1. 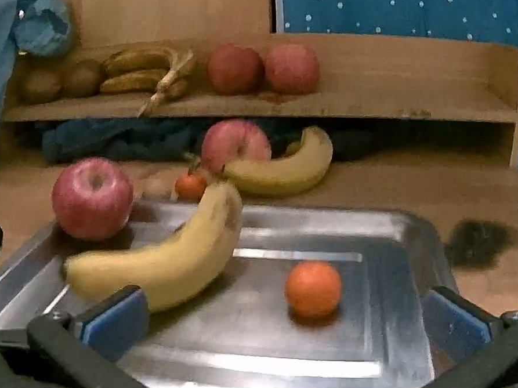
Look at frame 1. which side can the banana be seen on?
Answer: left
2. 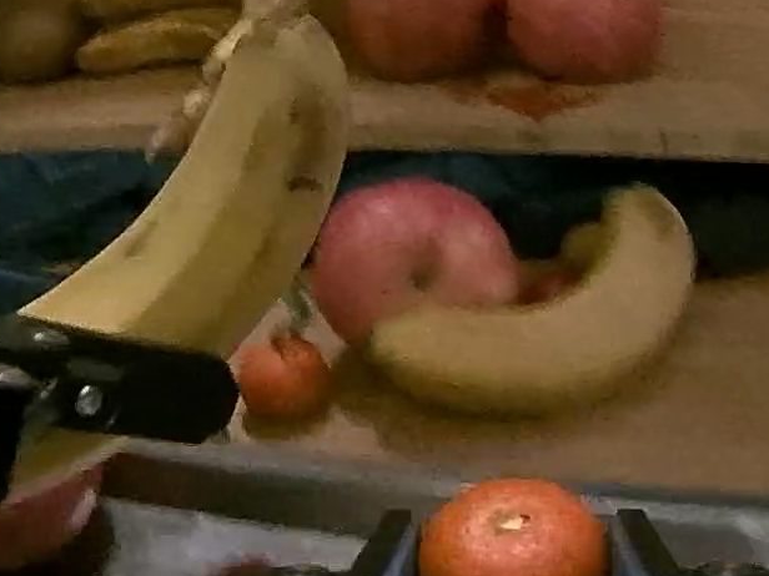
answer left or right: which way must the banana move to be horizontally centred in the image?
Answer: left
